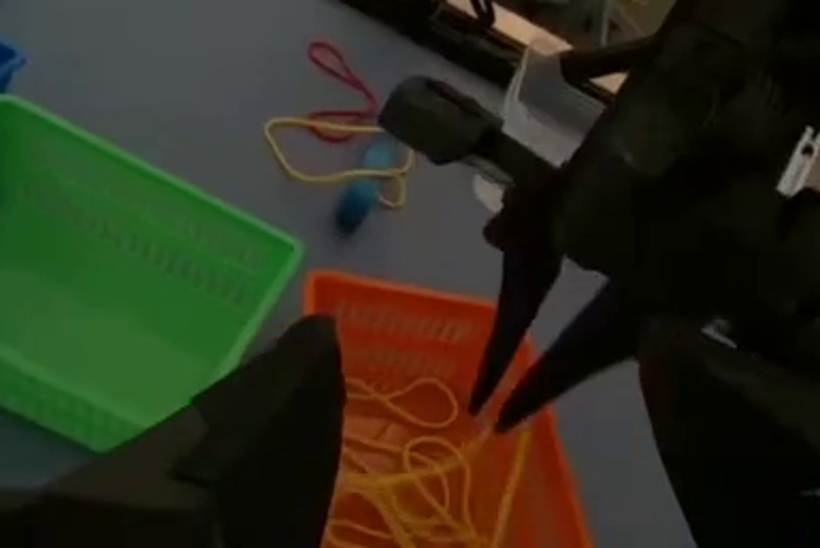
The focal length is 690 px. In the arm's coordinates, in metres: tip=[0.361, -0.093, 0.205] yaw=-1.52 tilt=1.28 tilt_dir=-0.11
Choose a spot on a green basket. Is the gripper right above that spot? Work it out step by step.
Green basket: at (11, 254)
Where the gripper would land: below the image
Error right in the image ≈ -0.127 m
Error up in the image ≈ 0.163 m
Image right, in the arm's axes = (cos(yaw), sin(yaw)) = (cos(-1.52), sin(-1.52)) = (0.051, -0.999)
Image up, in the arm's axes = (-sin(yaw), cos(yaw)) = (0.999, 0.051)
Move = error right × image right + error up × image up = -0.127 × (0.051, -0.999) + 0.163 × (0.999, 0.051) = (0.156, 0.135) m
New position = tip + move = (0.361, -0.093) + (0.156, 0.135) = (0.517, 0.042) m
Distance to move = √(0.156² + 0.135²) = 0.206 m
Lined up (within 0.02 m)? 0.206 ≥ 0.02, so no
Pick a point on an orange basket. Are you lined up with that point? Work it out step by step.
Orange basket: at (414, 331)
Where the gripper would land: below the image
Error right in the image ≈ 0.054 m
Error up in the image ≈ 0.152 m
Image right, in the arm's axes = (cos(yaw), sin(yaw)) = (cos(-1.52), sin(-1.52)) = (0.051, -0.999)
Image up, in the arm's axes = (-sin(yaw), cos(yaw)) = (0.999, 0.051)
Move = error right × image right + error up × image up = 0.054 × (0.051, -0.999) + 0.152 × (0.999, 0.051) = (0.155, -0.046) m
New position = tip + move = (0.361, -0.093) + (0.155, -0.046) = (0.516, -0.139) m
Distance to move = √(0.155² + (-0.046)²) = 0.162 m
Lined up (within 0.02 m)? 0.162 ≥ 0.02, so no
